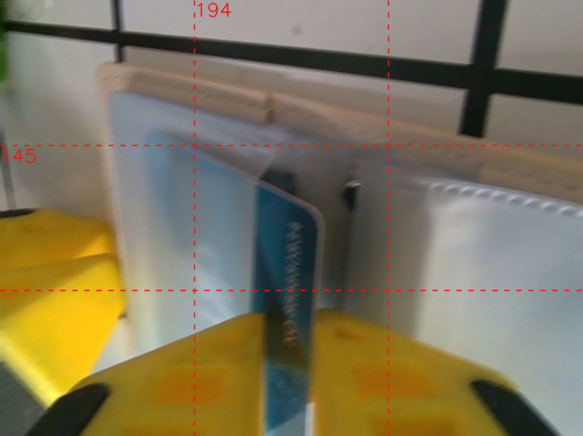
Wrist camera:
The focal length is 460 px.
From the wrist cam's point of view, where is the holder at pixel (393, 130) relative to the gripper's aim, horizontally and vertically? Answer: 1.9 cm right, then 4.1 cm up
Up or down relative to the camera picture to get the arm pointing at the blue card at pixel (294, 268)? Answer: up
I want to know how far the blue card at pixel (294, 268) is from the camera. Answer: 8.2 cm
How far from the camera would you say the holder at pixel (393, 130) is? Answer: 8.3 cm
